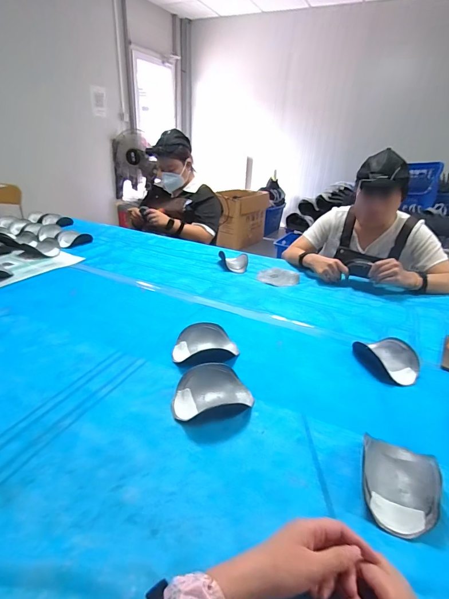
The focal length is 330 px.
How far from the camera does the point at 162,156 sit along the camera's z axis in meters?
1.725

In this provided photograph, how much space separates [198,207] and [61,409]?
139.6cm

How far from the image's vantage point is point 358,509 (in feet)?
1.428

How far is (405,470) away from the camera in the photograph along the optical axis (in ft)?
1.576

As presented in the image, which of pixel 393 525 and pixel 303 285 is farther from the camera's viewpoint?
pixel 303 285

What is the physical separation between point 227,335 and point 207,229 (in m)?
1.070

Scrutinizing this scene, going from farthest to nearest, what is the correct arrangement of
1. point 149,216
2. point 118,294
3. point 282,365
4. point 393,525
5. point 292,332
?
point 149,216 > point 118,294 > point 292,332 > point 282,365 > point 393,525

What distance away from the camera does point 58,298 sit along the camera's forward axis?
94.1 cm

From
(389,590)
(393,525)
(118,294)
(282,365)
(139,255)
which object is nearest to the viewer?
(389,590)

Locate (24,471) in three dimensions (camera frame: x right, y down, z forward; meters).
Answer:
(-0.285, 0.244, 0.470)

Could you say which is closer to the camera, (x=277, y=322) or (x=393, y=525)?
(x=393, y=525)

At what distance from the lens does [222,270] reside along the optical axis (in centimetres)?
118.0

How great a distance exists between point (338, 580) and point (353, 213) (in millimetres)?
1219

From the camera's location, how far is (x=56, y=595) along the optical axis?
34.1cm

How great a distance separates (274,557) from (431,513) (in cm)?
23.2

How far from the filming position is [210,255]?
131.5 cm

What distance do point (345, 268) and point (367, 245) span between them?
0.290m

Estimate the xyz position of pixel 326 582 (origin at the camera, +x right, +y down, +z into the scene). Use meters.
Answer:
(0.103, 0.286, 0.334)

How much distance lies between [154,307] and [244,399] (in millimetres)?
424

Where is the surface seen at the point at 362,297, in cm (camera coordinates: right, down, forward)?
(44.0, -0.6, 105.2)

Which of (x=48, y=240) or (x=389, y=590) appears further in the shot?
(x=48, y=240)

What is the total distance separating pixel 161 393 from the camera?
0.612m

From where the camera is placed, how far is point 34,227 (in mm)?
1472
